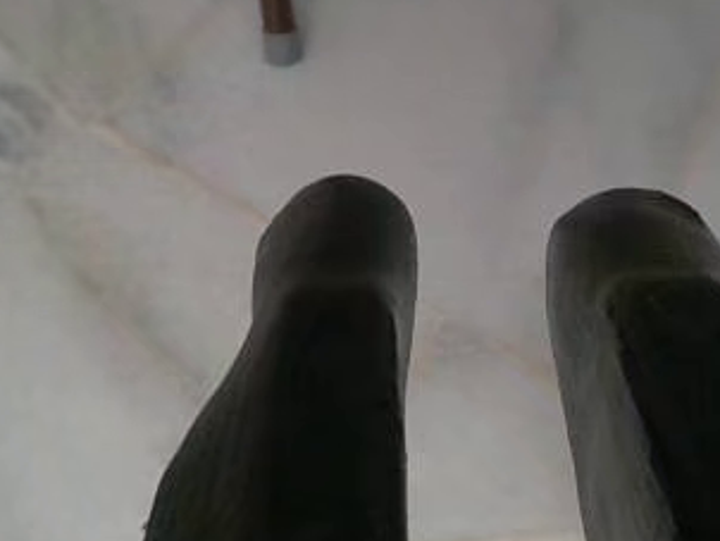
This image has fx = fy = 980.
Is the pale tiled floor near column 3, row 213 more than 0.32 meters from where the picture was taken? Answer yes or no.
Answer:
yes
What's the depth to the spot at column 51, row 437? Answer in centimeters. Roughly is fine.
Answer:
68
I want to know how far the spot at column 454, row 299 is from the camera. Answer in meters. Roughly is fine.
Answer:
0.63
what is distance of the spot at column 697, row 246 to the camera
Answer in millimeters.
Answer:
86
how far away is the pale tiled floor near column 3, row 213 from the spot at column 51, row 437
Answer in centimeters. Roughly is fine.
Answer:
16
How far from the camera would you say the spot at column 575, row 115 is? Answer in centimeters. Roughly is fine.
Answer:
62
